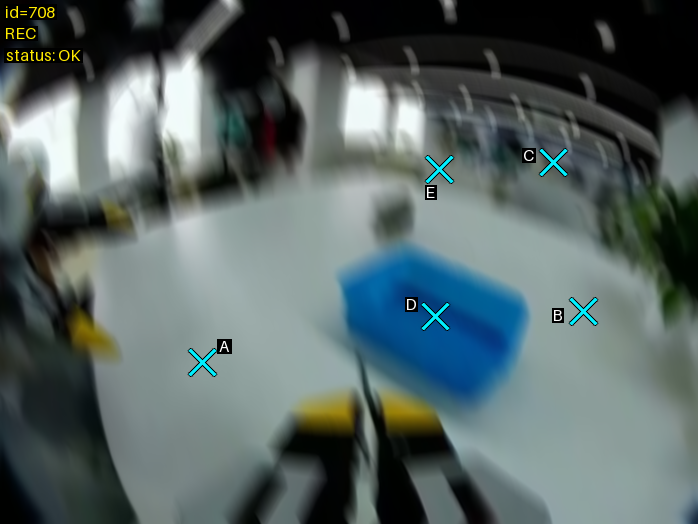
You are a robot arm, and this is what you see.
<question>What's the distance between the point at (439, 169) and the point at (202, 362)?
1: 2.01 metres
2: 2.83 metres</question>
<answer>2: 2.83 metres</answer>
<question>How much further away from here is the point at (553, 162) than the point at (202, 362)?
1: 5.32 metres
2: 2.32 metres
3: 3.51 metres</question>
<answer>3: 3.51 metres</answer>
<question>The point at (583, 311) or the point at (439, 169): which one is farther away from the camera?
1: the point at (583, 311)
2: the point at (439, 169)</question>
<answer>2: the point at (439, 169)</answer>
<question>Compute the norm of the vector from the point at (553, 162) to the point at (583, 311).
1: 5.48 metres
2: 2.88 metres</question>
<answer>1: 5.48 metres</answer>
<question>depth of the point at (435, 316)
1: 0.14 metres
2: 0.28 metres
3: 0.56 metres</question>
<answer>2: 0.28 metres</answer>
